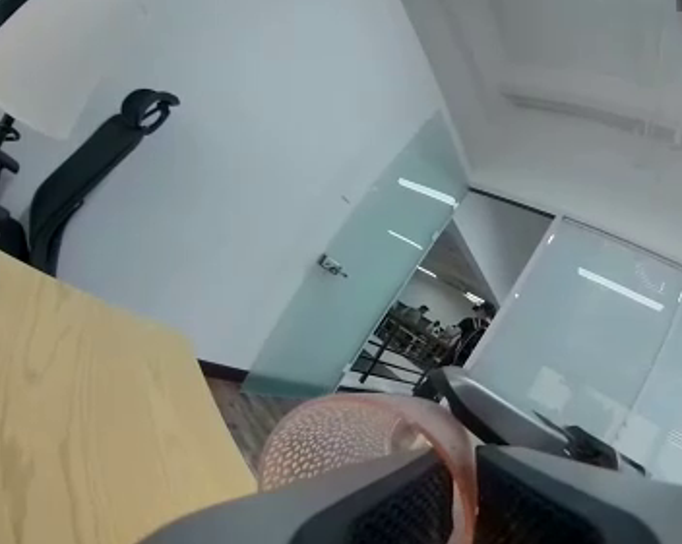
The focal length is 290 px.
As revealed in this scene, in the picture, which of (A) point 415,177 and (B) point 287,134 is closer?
(B) point 287,134

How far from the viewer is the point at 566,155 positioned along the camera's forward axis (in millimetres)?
1943

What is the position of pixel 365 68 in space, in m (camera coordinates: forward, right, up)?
(1.588, 0.062, 1.181)

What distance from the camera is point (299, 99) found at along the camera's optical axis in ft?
4.905

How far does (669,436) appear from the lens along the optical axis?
0.798m

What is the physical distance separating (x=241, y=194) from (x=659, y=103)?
2875 mm

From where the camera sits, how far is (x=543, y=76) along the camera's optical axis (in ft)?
6.354

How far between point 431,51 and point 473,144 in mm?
939

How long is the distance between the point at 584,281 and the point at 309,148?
1.936m

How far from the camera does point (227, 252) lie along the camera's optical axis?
161.1 cm

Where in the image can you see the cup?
[338,436]

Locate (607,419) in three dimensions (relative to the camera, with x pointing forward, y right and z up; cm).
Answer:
(109.5, 150.1, -88.0)

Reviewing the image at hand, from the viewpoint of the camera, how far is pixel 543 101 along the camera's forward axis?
2078mm

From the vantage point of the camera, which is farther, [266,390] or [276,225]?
[266,390]

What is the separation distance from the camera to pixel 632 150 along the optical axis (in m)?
1.565

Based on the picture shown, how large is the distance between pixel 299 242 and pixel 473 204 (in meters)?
1.890

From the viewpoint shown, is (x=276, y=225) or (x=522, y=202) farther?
(x=522, y=202)

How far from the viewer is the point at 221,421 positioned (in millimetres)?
421
